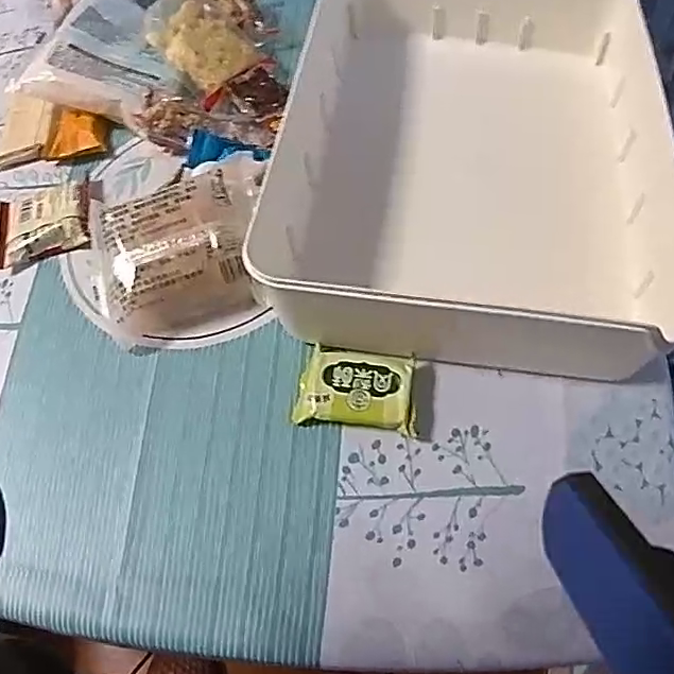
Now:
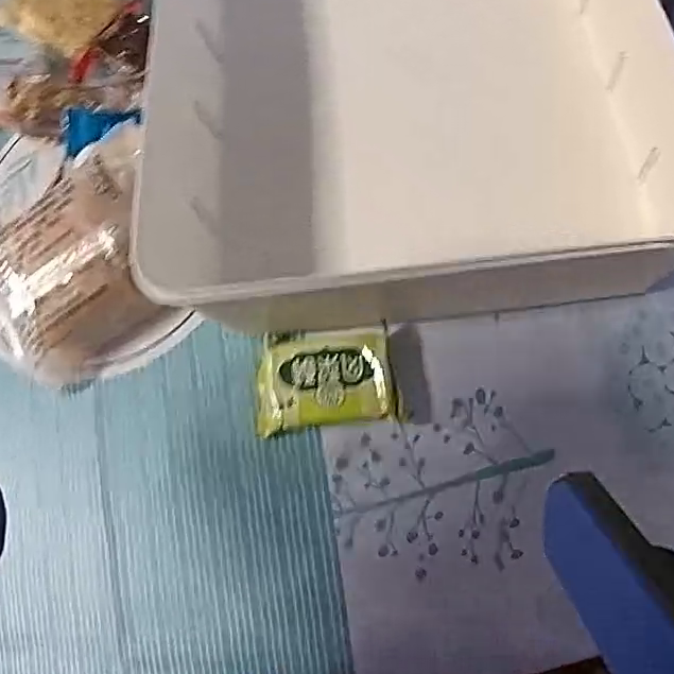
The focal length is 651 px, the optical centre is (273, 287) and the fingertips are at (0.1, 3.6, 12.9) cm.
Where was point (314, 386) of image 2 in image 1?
[348, 390]
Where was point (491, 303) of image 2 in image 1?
[499, 360]
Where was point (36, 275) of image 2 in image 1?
[143, 248]
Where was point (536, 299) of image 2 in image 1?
[534, 365]
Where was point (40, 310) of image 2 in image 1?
[140, 275]
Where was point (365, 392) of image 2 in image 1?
[388, 403]
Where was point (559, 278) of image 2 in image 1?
[555, 347]
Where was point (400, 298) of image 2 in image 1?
[431, 337]
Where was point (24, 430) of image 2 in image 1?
[85, 375]
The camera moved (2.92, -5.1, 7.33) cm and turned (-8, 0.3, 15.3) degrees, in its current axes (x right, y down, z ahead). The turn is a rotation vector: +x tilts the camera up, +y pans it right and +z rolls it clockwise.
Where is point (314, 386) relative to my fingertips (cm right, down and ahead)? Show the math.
Match in image 1: (348, 390)
Lens distortion: small
Without the rotation = (348, 390) rotated by (8, -0.3, -15.3) degrees = (356, 277)
Disparity in y = 277 - 386 = -109 px
Pixels from centre = 277 - 287 = -10 px
Depth = (focal length × move down - pixels from centre × move ahead) / disparity = (651 × (-5.1) - (-10) × 7.33) / (-109) = (-3320.1 - (-73.3)) / (-109) = -3246.8 / (-109) = 29.8 cm
Right of the camera = (x - centre x) × depth / focal length = (314 - 273) × 29.8 / 651 = 1.9 cm
Down from the camera = (y - centre y) × depth / focal length = (386 - 287) × 29.8 / 651 = 4.5 cm
From the fingertips = (right, down, depth) - fingertips = (1.9, 4.5, 29.8) - (0.1, 3.6, 12.9) = (1.8, 0.9, 16.9) cm
Between the fingers? no
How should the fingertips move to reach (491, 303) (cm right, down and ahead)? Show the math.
Match in image 1: (499, 360)
Lens distortion: small
Without the rotation = (499, 360) rotated by (8, -0.3, -15.3) degrees = (495, 208)
Disparity in y = 208 - 303 = -95 px
Pixels from centre = 208 - 287 = -79 px
Depth = (focal length × move down - pixels from centre × move ahead) / disparity = (651 × (-5.1) - (-79) × 7.33) / (-95) = (-3320.1 - (-579.07)) / (-95) = -2741.03 / (-95) = 28.9 cm
Right of the camera ≈ 10.1 cm
Down from the camera ≈ 0.7 cm
From the fingertips = (right, down, depth) - fingertips = (10.1, 0.7, 28.9) - (0.1, 3.6, 12.9) = (10.0, -2.9, 16.0) cm
Between the fingers? no
